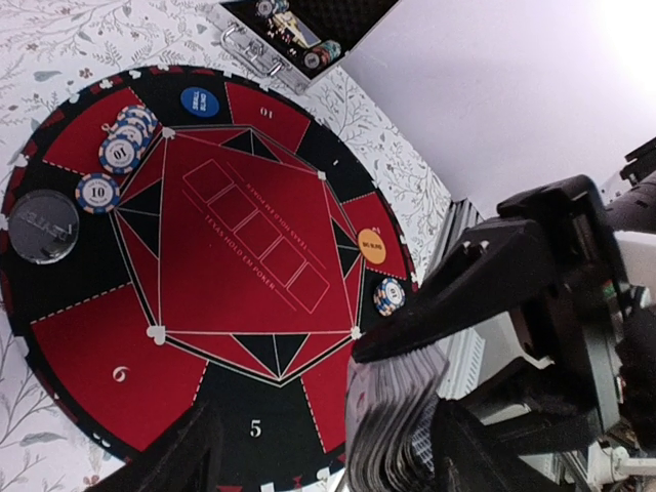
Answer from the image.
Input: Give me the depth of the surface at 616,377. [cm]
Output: 8.9 centimetres, roughly.
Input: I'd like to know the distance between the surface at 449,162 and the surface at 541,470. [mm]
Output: Around 693 millimetres.
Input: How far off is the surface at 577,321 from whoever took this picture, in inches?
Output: 3.7 inches, roughly.
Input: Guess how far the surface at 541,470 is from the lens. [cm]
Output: Looks like 50.5 centimetres.
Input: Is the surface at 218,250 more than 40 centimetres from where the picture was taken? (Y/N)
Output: N
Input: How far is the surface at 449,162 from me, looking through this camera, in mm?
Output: The surface at 449,162 sits about 728 millimetres away.
